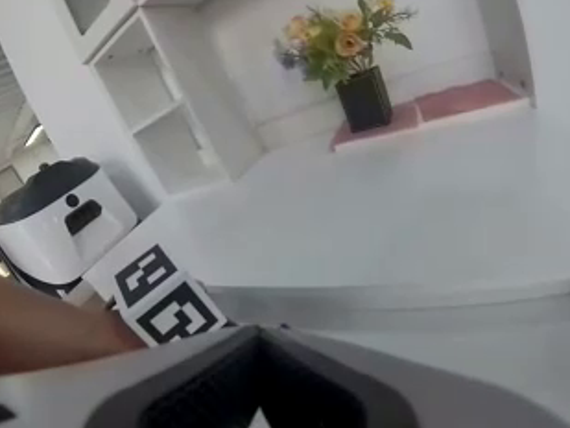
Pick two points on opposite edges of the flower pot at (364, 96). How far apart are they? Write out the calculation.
True span ≈ 9.4 cm
Edges: (344, 107), (386, 93)
Span in the image = √((386 − 344)² + (107 − 93)²) = 44 px
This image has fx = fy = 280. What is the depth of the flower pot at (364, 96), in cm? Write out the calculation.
Distance from the camera = focal length × true span ÷ span in the image = 280 × 9.4 ÷ 44 = 59.8 cm
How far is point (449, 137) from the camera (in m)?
0.44
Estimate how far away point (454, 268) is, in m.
0.24
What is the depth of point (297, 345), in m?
0.09
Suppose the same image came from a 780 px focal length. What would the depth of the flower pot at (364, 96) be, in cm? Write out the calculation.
Distance from the camera = focal length × true span ÷ span in the image = 780 × 9.4 ÷ 44 = 166.6 cm
